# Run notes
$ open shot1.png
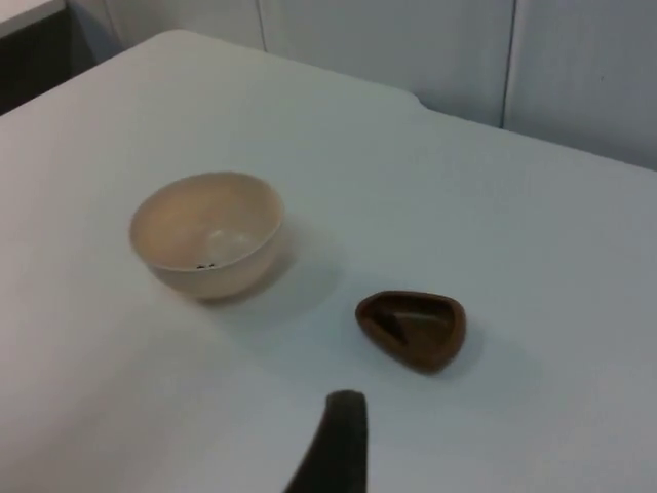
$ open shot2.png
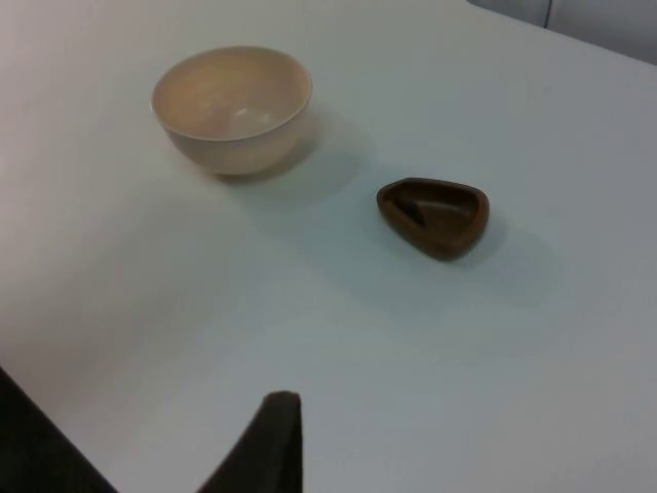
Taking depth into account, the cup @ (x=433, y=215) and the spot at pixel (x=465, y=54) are 272 mm apart.
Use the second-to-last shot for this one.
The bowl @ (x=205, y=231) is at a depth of 650 mm.
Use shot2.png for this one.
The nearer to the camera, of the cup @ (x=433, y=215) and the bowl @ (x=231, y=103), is the cup.
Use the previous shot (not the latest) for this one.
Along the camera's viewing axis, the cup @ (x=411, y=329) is 538 mm out.
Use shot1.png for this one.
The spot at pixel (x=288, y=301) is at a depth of 590 mm.
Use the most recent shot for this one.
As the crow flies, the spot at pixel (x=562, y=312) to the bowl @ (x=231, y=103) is 374 mm.
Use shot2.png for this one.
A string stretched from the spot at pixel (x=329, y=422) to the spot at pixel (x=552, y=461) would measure 144 mm.
